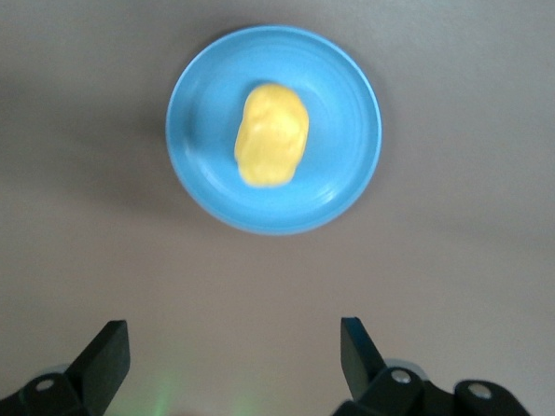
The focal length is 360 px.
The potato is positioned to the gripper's right.
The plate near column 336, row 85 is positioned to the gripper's right.
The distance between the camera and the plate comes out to thirty-one centimetres.
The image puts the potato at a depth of twenty-nine centimetres.
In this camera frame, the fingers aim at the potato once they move up.
